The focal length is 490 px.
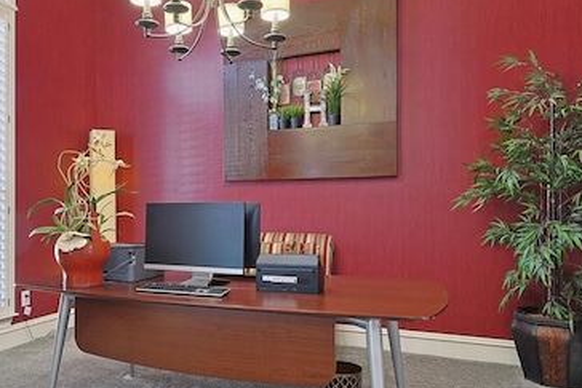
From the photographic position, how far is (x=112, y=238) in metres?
4.10

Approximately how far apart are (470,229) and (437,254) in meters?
0.27

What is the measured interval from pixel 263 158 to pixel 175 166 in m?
0.84

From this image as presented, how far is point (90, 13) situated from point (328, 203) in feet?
9.07

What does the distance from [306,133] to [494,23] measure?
1.40 m

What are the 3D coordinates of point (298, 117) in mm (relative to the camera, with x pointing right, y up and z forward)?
(35, 576, 3706)

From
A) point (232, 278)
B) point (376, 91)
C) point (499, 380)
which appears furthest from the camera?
point (376, 91)

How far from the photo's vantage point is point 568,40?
3.32 m

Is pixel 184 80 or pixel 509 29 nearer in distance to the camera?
pixel 509 29

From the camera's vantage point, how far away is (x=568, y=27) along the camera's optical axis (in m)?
3.33

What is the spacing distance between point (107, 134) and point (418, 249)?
2679mm

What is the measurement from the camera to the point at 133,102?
421 centimetres

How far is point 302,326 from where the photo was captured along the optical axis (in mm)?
1877

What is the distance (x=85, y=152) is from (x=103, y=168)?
37cm

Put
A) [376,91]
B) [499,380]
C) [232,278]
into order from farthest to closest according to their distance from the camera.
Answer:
[376,91], [499,380], [232,278]

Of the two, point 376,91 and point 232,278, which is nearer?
point 232,278

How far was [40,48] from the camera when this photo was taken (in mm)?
3649

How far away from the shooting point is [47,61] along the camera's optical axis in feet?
12.2

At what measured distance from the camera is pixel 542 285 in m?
3.25

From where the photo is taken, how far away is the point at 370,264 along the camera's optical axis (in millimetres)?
3604

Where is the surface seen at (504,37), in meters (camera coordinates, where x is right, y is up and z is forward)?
(1.35, 1.02, 3.41)

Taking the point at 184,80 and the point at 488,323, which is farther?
the point at 184,80

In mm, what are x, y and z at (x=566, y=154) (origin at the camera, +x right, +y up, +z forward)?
(1513, 223, 2997)
